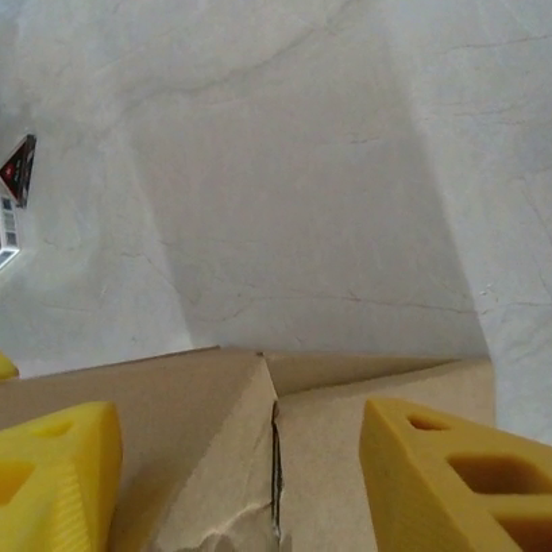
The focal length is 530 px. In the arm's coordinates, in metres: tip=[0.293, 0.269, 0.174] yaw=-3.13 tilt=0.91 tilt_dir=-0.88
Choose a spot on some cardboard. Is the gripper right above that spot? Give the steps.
Cardboard: at (200, 483)
Spot straight below the gripper: (257, 425)
Error right in the image ≈ -0.002 m
Error up in the image ≈ -0.008 m
Image right, in the arm's axes = (cos(yaw), sin(yaw)) = (cos(-3.13), sin(-3.13)) = (-1.000, -0.012)
Image up, in the arm's axes = (-sin(yaw), cos(yaw)) = (0.012, -1.000)
Move = error right × image right + error up × image up = -0.002 × (-1.000, -0.012) + (-0.008) × (0.012, -1.000) = (0.002, 0.008) m
Target = tip + move = (0.293, 0.269) + (0.002, 0.008) = (0.295, 0.277) m
Distance to move = √(0.002² + 0.008²) = 0.008 m
Lined up (within 0.02 m)? 0.008 < 0.02, so yes
